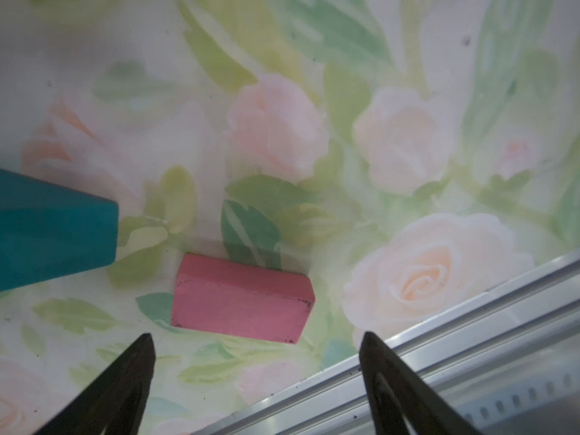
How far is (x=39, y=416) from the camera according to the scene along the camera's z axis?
13.7 centimetres

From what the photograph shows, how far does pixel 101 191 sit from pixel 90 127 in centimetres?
2.3

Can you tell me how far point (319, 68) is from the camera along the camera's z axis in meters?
0.085

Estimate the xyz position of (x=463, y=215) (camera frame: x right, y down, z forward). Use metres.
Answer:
(0.077, -0.001, 0.121)

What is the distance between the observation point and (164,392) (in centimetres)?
14.2

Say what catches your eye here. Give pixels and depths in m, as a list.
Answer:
- metal rail (484,301): 0.148 m
- pink brick (240,297): 0.102 m

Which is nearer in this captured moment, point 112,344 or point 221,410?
point 112,344

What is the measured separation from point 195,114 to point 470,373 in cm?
21.5

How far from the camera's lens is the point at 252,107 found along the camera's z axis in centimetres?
8.6

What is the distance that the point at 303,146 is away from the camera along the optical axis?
0.313 feet

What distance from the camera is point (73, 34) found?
6.8cm

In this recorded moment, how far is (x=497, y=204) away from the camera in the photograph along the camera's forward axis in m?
0.122

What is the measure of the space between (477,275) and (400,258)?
0.045m

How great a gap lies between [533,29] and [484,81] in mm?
19

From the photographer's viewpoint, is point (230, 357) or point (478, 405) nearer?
point (230, 357)

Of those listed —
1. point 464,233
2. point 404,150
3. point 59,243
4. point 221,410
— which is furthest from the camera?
point 221,410

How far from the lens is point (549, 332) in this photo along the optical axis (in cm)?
16.6

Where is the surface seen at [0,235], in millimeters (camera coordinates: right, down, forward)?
(-87, 5, 63)
